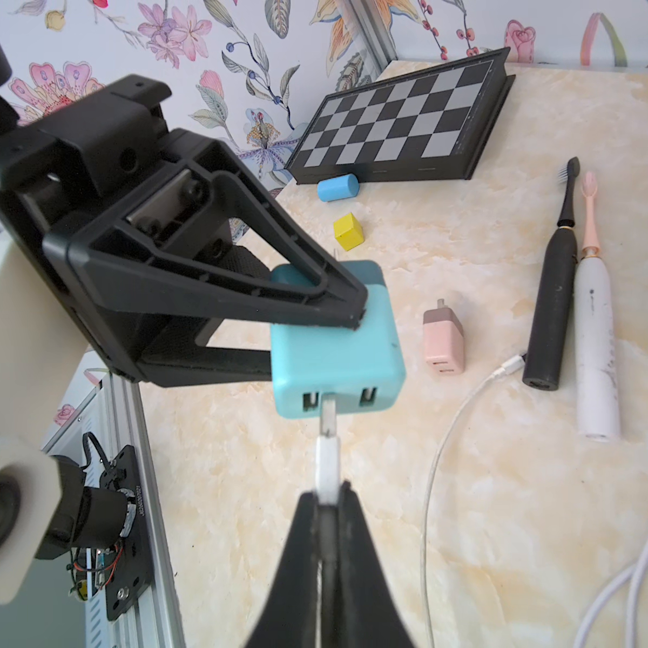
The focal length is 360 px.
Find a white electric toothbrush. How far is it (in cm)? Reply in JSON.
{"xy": [595, 331], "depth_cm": 26.7}
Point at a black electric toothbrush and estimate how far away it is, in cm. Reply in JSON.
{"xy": [541, 374], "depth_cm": 27.4}
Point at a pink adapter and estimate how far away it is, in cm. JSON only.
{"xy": [444, 331], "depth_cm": 31.1}
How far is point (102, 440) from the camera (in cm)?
61.3
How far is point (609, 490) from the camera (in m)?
0.239
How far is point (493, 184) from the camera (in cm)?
40.4
